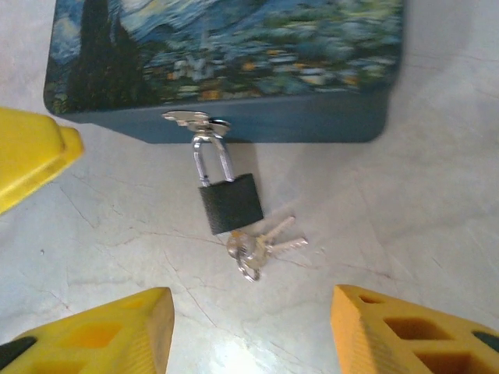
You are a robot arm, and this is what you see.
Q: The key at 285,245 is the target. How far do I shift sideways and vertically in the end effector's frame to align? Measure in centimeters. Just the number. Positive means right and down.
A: [2.1, 3.6]
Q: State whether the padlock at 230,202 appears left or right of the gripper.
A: left
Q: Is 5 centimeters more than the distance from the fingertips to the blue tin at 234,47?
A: no
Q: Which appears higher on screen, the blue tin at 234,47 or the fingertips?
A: the blue tin at 234,47
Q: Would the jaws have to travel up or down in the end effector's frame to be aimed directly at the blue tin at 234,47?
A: up
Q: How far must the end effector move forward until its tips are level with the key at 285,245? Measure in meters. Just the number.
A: 0.078
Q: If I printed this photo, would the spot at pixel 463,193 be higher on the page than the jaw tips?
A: yes
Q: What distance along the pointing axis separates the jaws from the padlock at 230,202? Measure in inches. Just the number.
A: 3.3
